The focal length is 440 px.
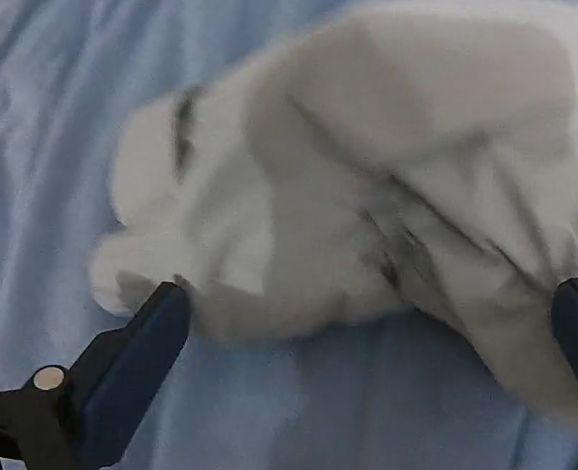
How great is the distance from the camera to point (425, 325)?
6.84 inches

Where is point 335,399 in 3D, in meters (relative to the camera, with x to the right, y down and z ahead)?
(0.017, 0.067, 0.172)

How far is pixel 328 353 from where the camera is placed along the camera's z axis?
0.179 meters

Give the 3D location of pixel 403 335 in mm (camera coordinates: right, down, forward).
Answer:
(46, 42, 175)

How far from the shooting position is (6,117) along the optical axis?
0.254 meters

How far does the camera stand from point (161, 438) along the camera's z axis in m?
0.173

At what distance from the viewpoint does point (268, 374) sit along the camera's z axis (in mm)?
180

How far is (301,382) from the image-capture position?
0.177 m

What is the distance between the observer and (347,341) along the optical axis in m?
0.179

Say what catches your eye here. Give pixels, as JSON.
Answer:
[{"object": "blue bedcover", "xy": [80, 62]}, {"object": "pale grey garment", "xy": [440, 172]}]

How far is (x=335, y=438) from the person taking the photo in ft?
0.543
